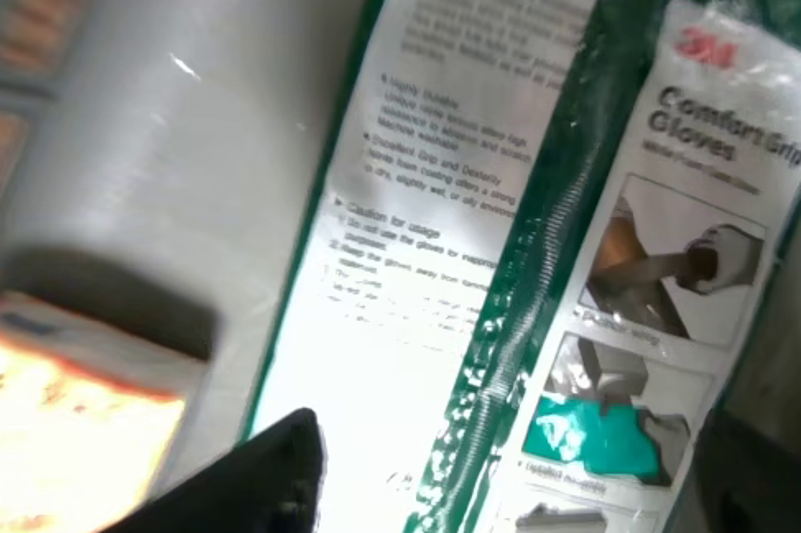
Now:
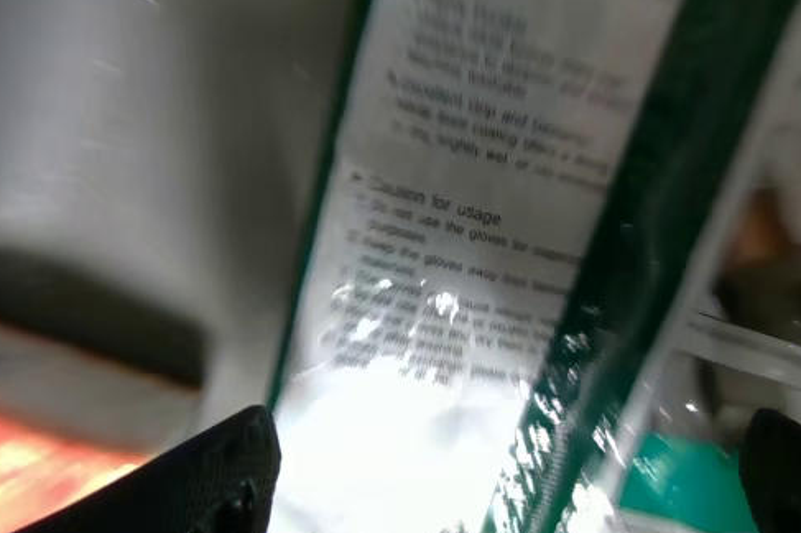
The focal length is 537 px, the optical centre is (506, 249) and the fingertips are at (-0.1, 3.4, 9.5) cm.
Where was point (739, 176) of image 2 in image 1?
[605, 207]
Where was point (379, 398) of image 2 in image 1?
[347, 366]
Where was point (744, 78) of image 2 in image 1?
[605, 142]
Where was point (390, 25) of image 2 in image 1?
[366, 101]
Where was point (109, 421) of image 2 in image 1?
[146, 376]
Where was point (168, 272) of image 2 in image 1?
[190, 271]
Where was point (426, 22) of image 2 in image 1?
[391, 100]
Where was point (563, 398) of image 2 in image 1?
[485, 368]
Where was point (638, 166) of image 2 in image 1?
[535, 199]
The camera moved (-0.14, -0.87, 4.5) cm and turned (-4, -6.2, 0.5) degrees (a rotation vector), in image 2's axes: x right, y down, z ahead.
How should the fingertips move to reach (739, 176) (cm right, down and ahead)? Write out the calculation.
Match in image 1: (605, 207)
Lens distortion: small
Without the rotation = (605, 207) rotated by (4, 6.2, -0.5) degrees = (667, 166)
Disparity in x = 667 − 739 = -72 px
Pixels from centre = 667 − 506 = 161 px
Depth = (focal length × move right − pixels from centre × move ahead) ÷ disparity = (537 × (-0.14) − 161 × 4.5) ÷ (-72) = (-75.18 − 724.5) ÷ (-72) = -799.68 ÷ (-72) = 11.1 cm
Right of the camera = (x − centre x) × depth ÷ focal length = (739 − 506) × 11.1 ÷ 537 = 4.8 cm
Down from the camera = (y − centre y) × depth ÷ focal length = (176 − 249) × 11.1 ÷ 537 = -1.5 cm
Offset = (right, down, depth) − fingertips = (4.8, -1.5, 11.1) − (-0.1, 3.4, 9.5) = (4.9, -4.9, 1.6) cm
Between the fingers? no
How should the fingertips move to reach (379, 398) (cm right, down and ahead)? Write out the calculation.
Match in image 1: (347, 366)
Lens distortion: small
Without the rotation = (347, 366) rotated by (4, 6.2, -0.5) degrees = (411, 326)
Disparity in y = 326 − 398 = -72 px
Pixels from centre = 326 − 249 = 77 px
Depth = (focal length × move down − pixels from centre × move ahead) ÷ disparity = (537 × (-0.87) − 77 × 4.5) ÷ (-72) = (-467.19 − 346.5) ÷ (-72) = -813.69 ÷ (-72) = 11.3 cm
Right of the camera = (x − centre x) × depth ÷ focal length = (379 − 506) × 11.3 ÷ 537 = -2.7 cm
Down from the camera = (y − centre y) × depth ÷ focal length = (398 − 249) × 11.3 ÷ 537 = 3.1 cm
Offset = (right, down, depth) − fingertips = (-2.7, 3.1, 11.3) − (-0.1, 3.4, 9.5) = (-2.6, -0.3, 1.8) cm
Between the fingers? no
